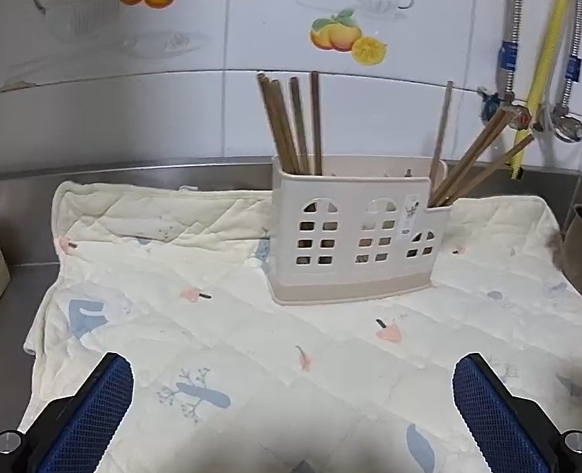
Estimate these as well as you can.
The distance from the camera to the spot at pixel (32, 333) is 29.9 centimeters.
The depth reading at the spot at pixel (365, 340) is 36.8 centimeters.
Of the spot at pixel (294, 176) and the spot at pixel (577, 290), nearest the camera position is the spot at pixel (294, 176).
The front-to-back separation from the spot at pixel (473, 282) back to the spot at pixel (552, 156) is 12.4 centimeters.
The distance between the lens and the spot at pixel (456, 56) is 47.4 centimeters.
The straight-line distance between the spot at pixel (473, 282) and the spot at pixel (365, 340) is 19.2 centimeters.
